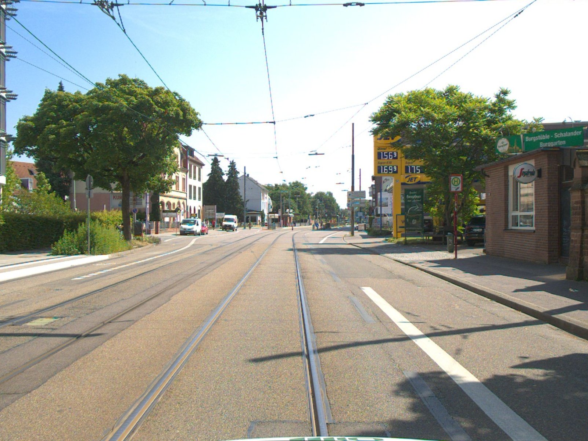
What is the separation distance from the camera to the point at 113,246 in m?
28.8

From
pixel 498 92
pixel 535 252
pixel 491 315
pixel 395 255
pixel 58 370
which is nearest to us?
pixel 58 370

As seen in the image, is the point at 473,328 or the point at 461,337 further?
the point at 473,328

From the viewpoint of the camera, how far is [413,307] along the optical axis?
1092 centimetres

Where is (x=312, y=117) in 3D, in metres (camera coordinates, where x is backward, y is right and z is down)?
(-24.57, 0.75, -4.09)

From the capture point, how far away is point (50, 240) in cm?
3301

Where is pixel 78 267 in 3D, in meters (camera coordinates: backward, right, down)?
(-23.15, -8.36, 1.72)

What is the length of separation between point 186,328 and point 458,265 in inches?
502

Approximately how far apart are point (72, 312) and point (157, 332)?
2898 mm

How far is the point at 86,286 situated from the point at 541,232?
46.0ft

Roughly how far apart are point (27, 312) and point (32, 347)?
334 centimetres

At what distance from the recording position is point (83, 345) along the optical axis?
306 inches

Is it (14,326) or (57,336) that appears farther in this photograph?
(14,326)

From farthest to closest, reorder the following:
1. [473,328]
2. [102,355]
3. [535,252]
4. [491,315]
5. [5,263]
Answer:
[5,263] > [535,252] > [491,315] > [473,328] > [102,355]

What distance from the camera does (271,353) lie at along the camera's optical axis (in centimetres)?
706

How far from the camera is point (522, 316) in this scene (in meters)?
10.0

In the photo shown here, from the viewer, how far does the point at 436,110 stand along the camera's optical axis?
33167 mm

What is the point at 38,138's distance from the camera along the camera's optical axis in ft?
106

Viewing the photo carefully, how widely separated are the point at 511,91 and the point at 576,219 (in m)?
22.3

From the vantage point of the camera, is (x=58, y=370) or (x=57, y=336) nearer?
(x=58, y=370)

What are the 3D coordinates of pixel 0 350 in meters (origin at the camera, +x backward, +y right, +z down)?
(-7.49, -3.67, 1.54)

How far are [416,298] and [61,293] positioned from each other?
814cm

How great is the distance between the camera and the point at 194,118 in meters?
35.0
